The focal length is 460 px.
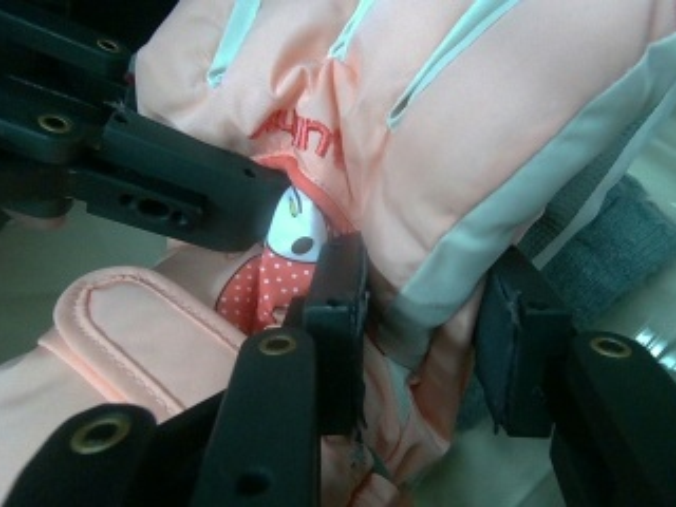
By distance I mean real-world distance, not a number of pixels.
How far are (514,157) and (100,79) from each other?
101mm

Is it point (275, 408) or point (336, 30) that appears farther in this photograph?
point (336, 30)

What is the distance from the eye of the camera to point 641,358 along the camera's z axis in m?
0.062

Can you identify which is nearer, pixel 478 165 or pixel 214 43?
pixel 478 165

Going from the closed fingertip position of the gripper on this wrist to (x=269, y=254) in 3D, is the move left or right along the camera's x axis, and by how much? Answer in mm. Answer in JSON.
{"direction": "left", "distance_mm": 30}

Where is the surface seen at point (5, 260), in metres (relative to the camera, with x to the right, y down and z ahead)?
(-0.121, 0.003, 0.175)

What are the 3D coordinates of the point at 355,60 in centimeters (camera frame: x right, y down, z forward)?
(0.3, -3.5, 8.3)

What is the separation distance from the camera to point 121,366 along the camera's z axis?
78 mm

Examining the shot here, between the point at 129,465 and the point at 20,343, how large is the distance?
15.5 cm

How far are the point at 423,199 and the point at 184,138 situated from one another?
45mm

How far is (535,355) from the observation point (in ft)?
0.238

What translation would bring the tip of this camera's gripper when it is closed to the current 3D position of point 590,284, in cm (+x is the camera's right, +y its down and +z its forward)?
(6.9, 0.4, 3.8)

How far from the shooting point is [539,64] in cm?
6.3

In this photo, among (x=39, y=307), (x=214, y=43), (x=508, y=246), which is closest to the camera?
(x=508, y=246)

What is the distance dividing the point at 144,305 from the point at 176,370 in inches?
0.54

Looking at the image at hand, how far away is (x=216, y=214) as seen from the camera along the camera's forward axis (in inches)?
3.58

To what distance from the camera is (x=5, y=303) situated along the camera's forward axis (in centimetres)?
17.5

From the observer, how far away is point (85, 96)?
0.117 meters

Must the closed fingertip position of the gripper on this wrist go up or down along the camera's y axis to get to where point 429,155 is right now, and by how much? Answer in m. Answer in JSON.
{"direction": "up", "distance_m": 0.023}

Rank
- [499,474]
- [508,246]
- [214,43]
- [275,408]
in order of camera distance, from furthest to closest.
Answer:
[499,474] → [214,43] → [508,246] → [275,408]

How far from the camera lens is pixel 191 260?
0.099 m

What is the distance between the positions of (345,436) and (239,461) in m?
0.035

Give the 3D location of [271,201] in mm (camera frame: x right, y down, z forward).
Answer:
(-13, -10, 91)

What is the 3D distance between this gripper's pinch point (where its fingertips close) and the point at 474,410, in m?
0.070

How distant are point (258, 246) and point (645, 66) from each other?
0.074 m

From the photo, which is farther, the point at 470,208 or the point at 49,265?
the point at 49,265

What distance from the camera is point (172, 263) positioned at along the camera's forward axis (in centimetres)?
9.8
